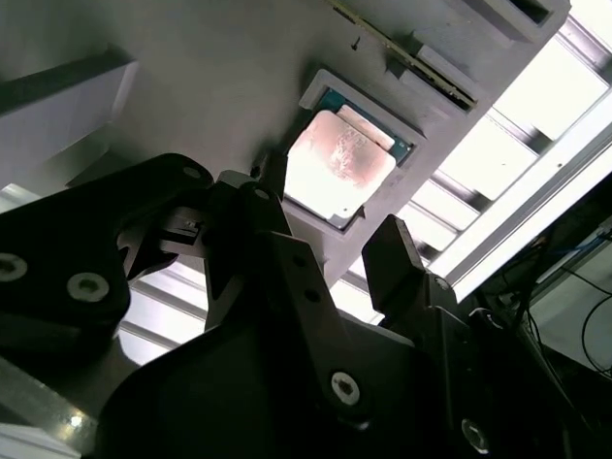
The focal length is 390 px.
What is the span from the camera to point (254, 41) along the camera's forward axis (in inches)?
6.27

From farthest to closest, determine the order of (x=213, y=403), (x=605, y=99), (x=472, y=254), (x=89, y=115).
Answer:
(x=472, y=254)
(x=605, y=99)
(x=89, y=115)
(x=213, y=403)

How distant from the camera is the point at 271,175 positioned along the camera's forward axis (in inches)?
5.17

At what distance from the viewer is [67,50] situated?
0.164m

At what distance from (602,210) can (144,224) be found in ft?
4.249

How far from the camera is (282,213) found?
113 mm

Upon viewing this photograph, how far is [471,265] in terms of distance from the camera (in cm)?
22.8

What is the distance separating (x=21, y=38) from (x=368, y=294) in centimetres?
21.9

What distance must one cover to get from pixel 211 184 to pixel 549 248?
3.842 feet

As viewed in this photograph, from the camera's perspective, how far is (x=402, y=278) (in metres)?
0.129

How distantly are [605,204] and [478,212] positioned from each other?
3.651 feet

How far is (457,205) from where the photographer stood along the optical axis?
0.678 feet

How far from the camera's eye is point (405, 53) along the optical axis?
0.139 m

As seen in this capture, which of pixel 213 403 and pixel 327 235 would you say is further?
pixel 327 235

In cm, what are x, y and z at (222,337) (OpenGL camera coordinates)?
(-1.6, -2.1, -7.3)

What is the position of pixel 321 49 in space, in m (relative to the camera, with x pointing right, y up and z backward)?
(0.007, 0.076, -0.160)

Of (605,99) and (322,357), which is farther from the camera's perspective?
(605,99)

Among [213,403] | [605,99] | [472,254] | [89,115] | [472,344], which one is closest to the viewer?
[213,403]

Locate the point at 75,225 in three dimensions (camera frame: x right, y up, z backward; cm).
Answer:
(-4.6, 0.1, -7.6)

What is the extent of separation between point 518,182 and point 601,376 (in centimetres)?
173.2

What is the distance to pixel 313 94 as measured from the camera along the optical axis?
6.24 inches

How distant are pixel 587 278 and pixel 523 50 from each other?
121.7 cm

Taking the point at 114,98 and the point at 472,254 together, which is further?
the point at 472,254
